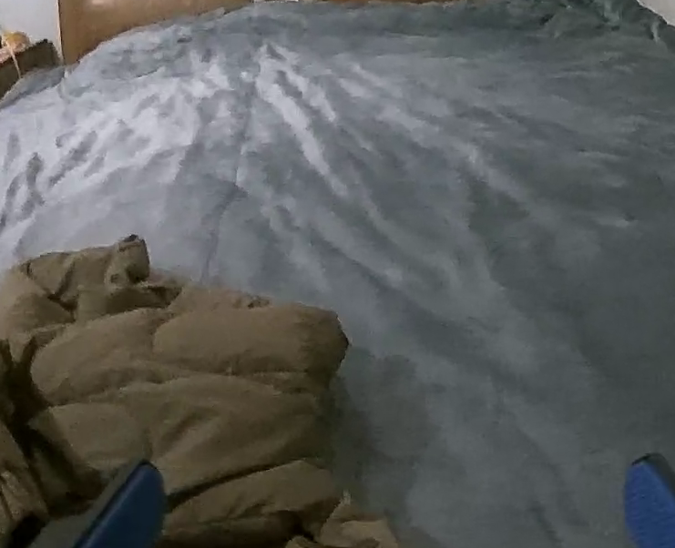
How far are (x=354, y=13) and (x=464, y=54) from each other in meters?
0.448

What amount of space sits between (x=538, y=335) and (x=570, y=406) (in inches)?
3.11

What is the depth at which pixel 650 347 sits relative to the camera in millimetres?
402

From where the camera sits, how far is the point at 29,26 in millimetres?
1787

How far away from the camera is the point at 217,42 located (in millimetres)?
1372

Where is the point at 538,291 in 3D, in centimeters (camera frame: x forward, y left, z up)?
(48.2, -18.0, -1.5)

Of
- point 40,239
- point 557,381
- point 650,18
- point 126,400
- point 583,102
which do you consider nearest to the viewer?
point 126,400

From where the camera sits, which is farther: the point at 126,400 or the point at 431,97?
the point at 431,97

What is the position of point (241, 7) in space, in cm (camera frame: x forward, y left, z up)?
(158.5, 30.9, 82.2)

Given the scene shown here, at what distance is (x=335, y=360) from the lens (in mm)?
390

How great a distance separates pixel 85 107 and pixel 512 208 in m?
1.022

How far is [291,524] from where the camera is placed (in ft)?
0.960

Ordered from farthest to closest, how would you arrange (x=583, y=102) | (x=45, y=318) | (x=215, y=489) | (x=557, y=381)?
(x=583, y=102) → (x=45, y=318) → (x=557, y=381) → (x=215, y=489)

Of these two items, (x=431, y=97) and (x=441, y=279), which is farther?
(x=431, y=97)

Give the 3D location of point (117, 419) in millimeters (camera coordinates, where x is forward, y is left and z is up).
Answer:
(337, 145, -92)

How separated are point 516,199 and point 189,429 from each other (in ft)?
1.474

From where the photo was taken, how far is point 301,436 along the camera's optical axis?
0.330 metres

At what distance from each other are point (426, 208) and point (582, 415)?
324 mm

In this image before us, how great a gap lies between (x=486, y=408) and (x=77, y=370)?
29.3 centimetres

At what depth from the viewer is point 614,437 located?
342 mm

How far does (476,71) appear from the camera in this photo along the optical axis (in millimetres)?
1031

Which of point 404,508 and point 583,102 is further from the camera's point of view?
point 583,102

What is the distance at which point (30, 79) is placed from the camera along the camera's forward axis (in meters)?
1.554
